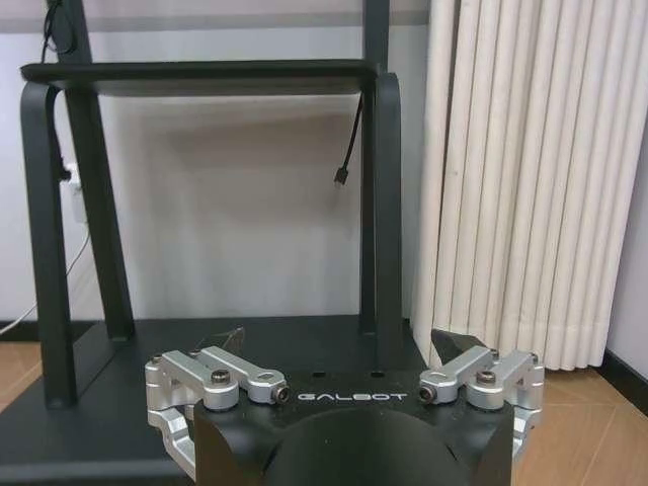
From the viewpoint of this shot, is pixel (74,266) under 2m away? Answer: yes
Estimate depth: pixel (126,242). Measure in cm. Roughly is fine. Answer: 93cm
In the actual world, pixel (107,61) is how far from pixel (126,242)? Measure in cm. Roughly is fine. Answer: 39cm
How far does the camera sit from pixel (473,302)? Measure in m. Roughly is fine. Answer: 0.76m
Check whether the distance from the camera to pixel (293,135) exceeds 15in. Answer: yes
